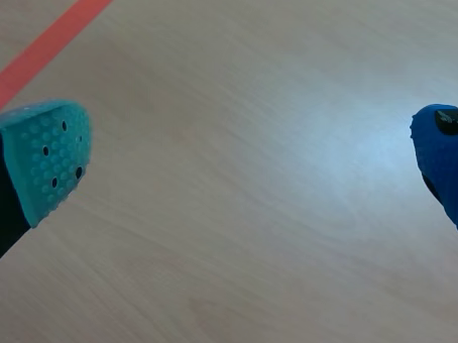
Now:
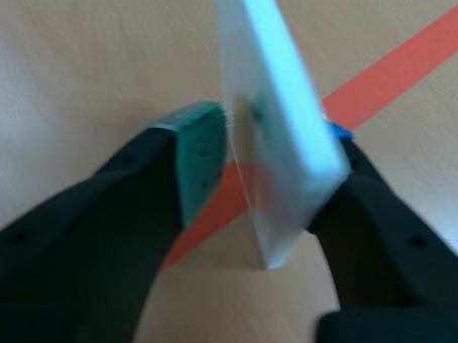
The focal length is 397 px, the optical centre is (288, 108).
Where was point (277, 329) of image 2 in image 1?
[123, 66]
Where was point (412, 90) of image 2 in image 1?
out of view
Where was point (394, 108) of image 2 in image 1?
out of view
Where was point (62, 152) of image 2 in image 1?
out of view
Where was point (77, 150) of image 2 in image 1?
out of view
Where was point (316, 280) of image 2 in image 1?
[138, 42]
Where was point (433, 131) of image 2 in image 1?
out of view
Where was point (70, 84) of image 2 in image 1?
out of view
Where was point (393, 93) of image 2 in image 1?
out of view
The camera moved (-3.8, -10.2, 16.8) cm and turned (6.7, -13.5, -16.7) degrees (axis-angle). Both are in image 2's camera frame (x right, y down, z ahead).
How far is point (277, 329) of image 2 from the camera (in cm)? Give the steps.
In image 1: (123, 66)
Lens distortion: small
With the camera's turn undone = (123, 66) rotated by (-6.7, 13.5, 16.7) degrees = (235, 84)
Shift in y = 84 − 329 = -245 px
Pixels from centre = 84 − 108 = -24 px
Depth = (focal length × move down − pixels from centre × move ahead) / shift = (397 × (-10.2) − (-24) × 16.8) / (-245) = (-4049.4 − (-403.2)) / (-245) = -3646.2 / (-245) = 14.9 cm
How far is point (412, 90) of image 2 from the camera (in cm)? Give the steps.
In image 1: out of view, so can't triangulate
Depth by eye ≈ 19.1 cm
